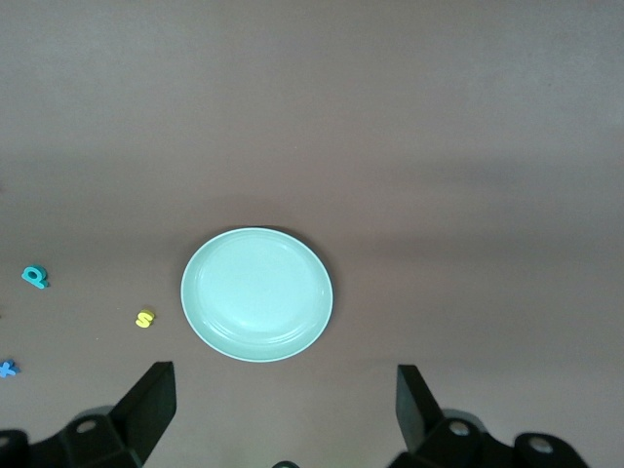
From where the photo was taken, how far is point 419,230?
0.485m

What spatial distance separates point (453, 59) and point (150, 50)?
0.332m

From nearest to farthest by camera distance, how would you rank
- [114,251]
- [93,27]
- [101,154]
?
[93,27] → [101,154] → [114,251]

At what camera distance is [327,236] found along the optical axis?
487 mm

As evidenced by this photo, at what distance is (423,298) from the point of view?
1.708 ft

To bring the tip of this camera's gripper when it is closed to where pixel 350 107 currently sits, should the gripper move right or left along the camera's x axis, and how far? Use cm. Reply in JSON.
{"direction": "right", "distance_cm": 5.2}

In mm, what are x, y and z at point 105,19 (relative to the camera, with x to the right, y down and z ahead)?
(-222, -230, 397)

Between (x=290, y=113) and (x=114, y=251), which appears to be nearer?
(x=290, y=113)

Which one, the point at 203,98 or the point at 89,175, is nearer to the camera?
the point at 203,98

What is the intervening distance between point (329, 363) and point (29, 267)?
1.416 ft

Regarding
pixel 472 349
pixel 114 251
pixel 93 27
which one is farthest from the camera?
pixel 472 349

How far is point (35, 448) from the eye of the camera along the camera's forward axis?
0.105 metres

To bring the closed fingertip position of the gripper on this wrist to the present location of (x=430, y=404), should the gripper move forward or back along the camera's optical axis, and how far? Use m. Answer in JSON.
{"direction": "back", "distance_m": 0.046}

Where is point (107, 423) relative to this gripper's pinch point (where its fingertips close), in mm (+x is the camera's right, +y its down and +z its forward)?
(-50, -4, -53)

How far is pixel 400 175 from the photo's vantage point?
459mm

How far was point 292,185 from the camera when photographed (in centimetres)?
46.3

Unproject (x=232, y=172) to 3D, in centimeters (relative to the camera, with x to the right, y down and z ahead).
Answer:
(-9.9, -7.7, 45.6)

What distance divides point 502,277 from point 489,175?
146 millimetres

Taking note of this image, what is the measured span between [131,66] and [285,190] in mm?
219

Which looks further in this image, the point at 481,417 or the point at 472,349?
the point at 481,417

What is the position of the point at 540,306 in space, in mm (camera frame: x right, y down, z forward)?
(317, 100, 525)

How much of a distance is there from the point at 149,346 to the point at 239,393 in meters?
0.153

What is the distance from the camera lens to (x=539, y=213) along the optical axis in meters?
0.476

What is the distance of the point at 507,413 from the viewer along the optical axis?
1.956ft

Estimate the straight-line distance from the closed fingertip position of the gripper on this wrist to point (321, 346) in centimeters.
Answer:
40.1

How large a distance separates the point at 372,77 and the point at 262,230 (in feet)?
0.715

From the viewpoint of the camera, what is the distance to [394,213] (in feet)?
1.563
